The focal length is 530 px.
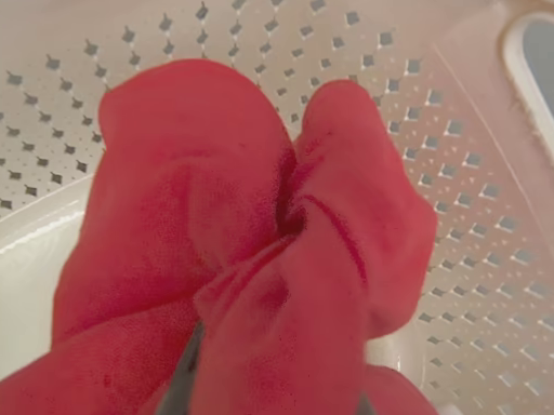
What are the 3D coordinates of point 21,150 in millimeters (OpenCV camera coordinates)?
(-96, -21, 200)

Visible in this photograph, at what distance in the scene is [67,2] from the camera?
5.86 inches

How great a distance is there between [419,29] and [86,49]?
109mm

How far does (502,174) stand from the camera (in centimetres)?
19.9

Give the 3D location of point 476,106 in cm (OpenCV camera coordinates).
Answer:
(7.1, -3.6, 19.4)

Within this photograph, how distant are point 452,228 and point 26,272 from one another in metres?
0.204

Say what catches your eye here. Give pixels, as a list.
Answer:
- red garment (236, 210)

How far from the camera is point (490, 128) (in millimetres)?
195

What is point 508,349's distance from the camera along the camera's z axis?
0.227 metres

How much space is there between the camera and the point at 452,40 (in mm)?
183

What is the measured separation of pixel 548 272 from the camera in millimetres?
197

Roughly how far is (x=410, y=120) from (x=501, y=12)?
5.8cm

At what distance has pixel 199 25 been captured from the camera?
0.581 feet

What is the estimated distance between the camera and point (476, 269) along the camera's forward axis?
0.235 metres
